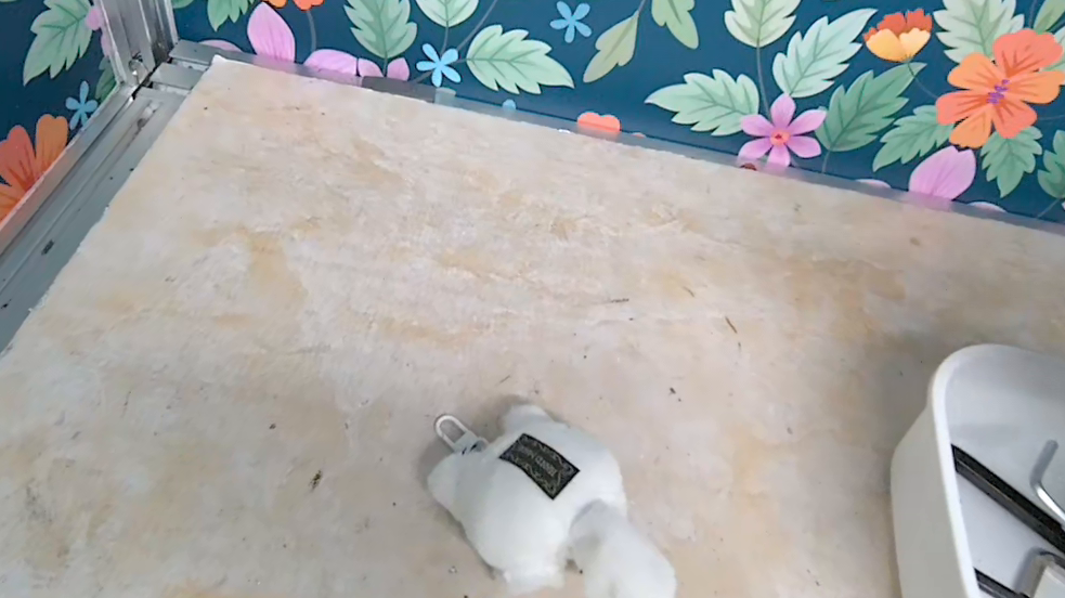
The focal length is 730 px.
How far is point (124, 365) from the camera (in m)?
0.351
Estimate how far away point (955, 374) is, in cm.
33.8
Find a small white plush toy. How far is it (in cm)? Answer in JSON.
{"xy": [533, 486], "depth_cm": 28.7}
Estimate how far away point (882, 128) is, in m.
0.508
